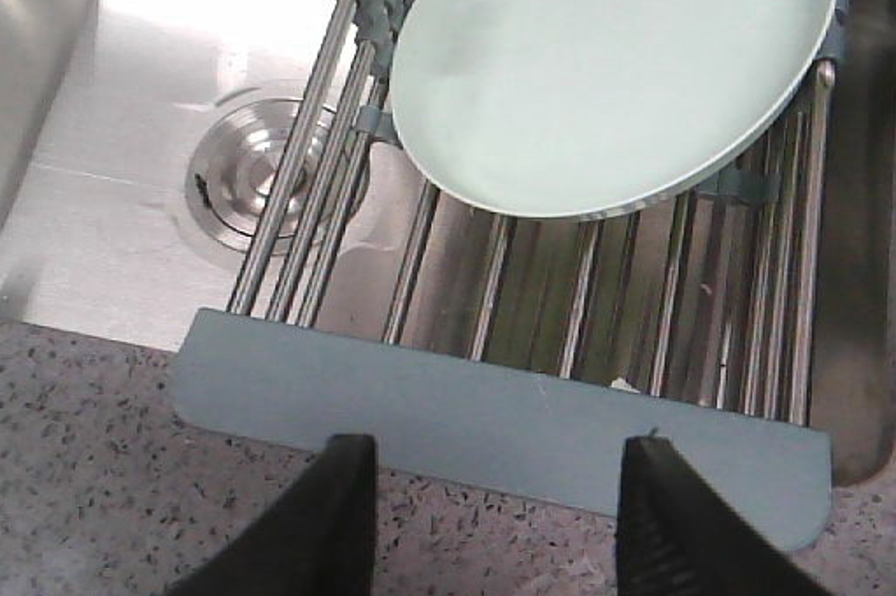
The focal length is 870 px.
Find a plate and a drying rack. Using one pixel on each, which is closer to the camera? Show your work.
Plate: pixel (609, 46), depth ≈ 38.3 cm
Drying rack: pixel (505, 416), depth ≈ 24.2 cm
Comparison: 24.2 < 38.3
Answer: drying rack
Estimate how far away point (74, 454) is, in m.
0.273
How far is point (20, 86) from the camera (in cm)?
55.5
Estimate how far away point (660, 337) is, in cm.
33.2
